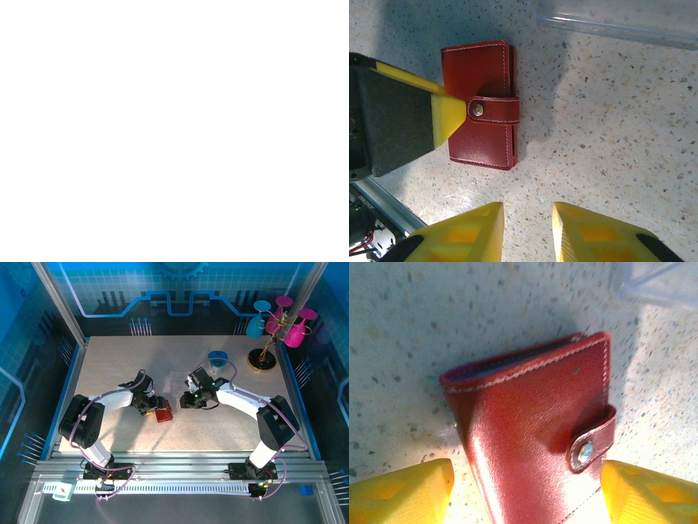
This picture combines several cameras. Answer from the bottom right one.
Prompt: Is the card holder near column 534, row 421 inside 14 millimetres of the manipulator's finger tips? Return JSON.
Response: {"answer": false}

